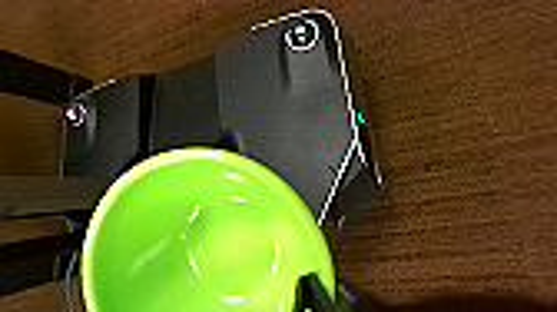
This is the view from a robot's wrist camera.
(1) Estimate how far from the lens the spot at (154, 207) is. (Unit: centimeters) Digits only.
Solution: 15.4
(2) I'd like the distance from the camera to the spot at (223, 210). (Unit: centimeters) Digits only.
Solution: 16.3
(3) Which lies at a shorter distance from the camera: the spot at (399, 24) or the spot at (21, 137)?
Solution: spot at (399, 24)
